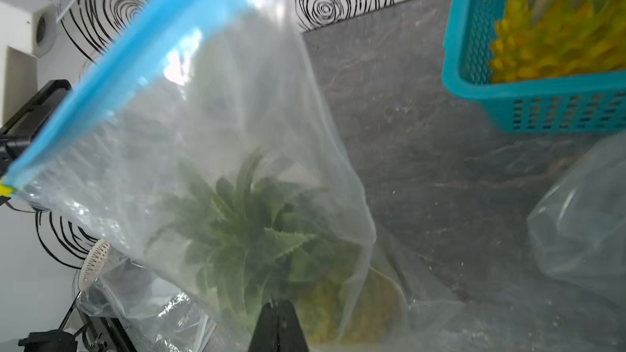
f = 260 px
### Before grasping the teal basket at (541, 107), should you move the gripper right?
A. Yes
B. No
A.

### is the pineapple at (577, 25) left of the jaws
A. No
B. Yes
A.

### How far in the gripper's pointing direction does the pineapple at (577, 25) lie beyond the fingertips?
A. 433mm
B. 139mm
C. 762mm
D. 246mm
B.

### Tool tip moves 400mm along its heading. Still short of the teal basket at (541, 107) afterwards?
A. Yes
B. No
B.

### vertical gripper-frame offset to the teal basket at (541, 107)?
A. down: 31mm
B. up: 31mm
B.

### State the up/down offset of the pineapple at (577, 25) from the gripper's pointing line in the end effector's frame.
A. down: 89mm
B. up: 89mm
B.

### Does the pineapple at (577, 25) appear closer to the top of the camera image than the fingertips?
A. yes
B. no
A.

